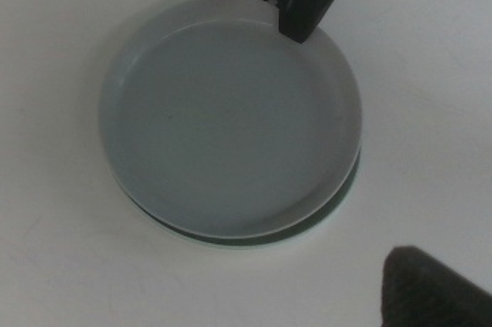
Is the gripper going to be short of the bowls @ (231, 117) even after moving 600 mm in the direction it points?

No

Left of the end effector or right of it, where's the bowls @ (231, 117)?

Right

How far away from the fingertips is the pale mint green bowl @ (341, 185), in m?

Around 0.323 m

